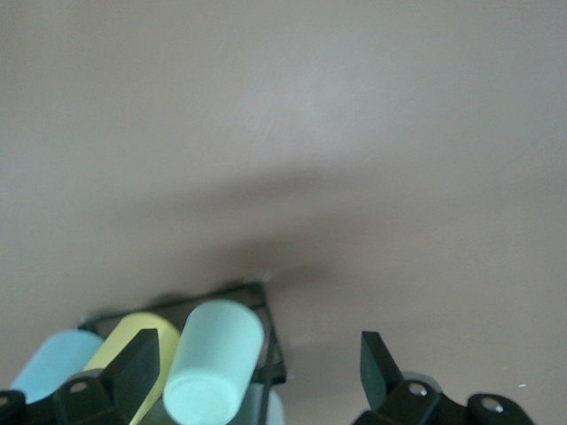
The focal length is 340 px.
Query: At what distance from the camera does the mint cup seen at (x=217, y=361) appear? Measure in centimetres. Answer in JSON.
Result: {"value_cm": 26.7}
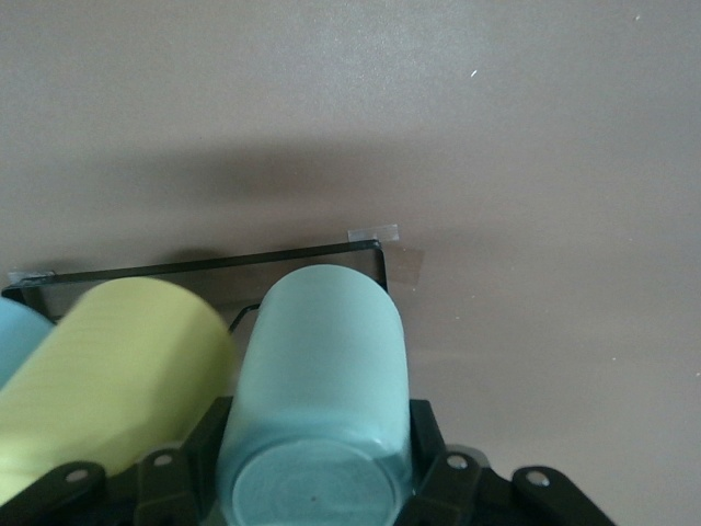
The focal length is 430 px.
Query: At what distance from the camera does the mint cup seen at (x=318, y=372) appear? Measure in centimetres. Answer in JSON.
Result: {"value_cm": 13.4}
